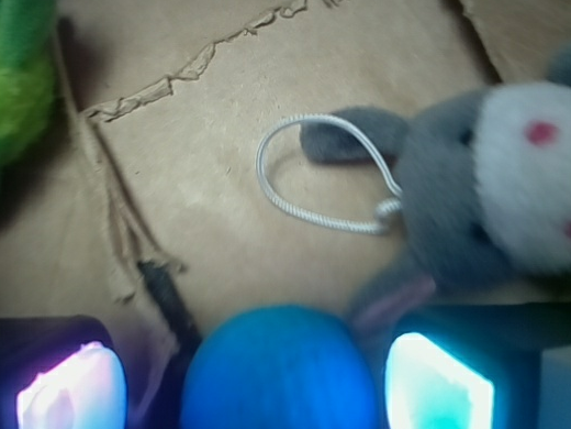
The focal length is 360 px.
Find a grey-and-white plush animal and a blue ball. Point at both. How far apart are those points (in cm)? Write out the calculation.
Grey-and-white plush animal: at (506, 191), depth ≈ 5.5 cm
Blue ball: at (278, 389), depth ≈ 6.3 cm
Gap across the image ≈ 4.9 cm
Depth gap = 6.3 − 5.5 = 0.8 cm
Total distance = √(gap across the image² + depth gap²) = √(4.9² + 0.8²) = 5.0 cm
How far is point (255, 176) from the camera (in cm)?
9.9
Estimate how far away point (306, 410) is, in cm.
6.2
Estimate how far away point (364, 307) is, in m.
0.084
